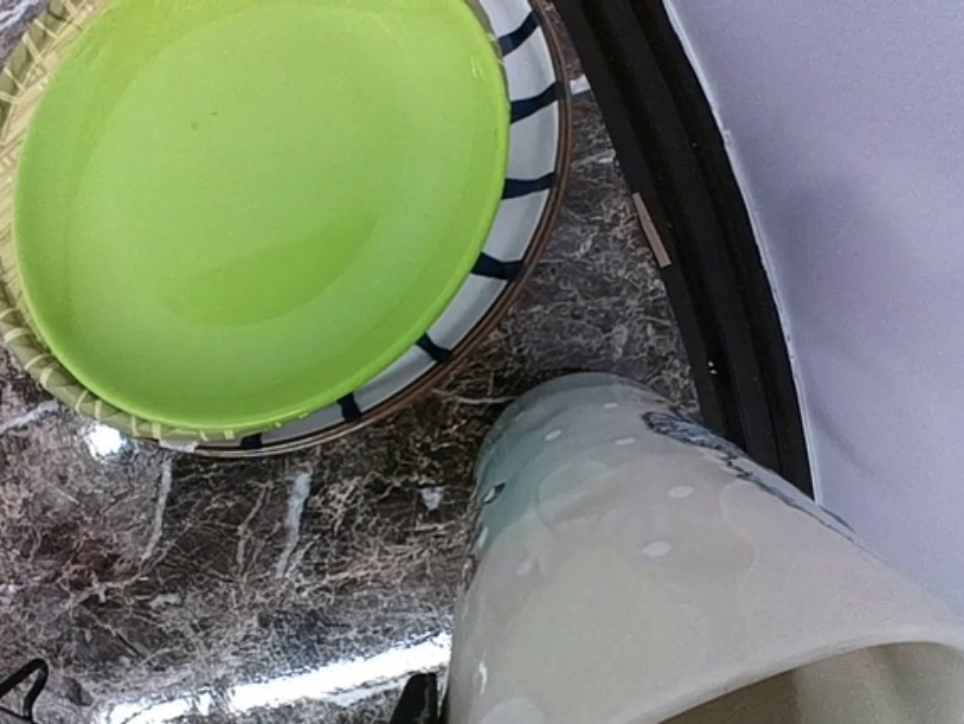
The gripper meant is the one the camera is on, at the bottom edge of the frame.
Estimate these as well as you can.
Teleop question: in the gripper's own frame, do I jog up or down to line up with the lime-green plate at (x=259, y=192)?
Up
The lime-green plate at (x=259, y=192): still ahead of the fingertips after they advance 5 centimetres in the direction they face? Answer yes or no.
Yes
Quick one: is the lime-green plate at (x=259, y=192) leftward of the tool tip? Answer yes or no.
Yes
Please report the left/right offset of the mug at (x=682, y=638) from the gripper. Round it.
Right 2 centimetres
